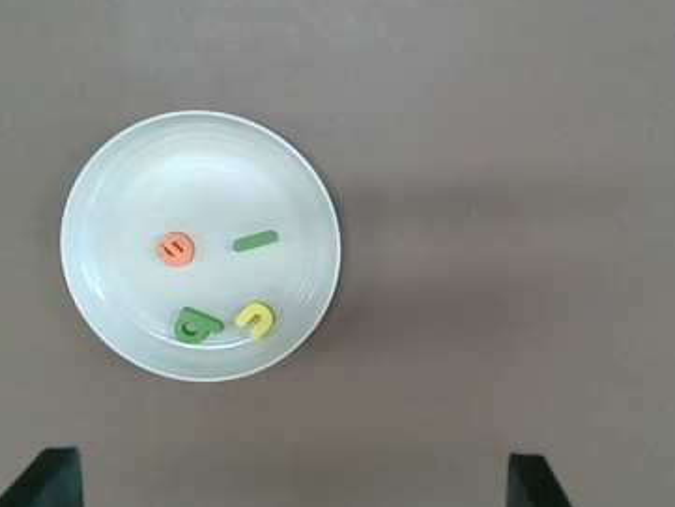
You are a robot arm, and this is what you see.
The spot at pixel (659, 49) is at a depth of 508 millimeters.
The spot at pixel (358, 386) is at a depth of 569 millimeters.
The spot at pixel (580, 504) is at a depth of 593 millimeters.
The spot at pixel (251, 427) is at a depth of 577 millimeters.
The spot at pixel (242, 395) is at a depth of 571 millimeters.
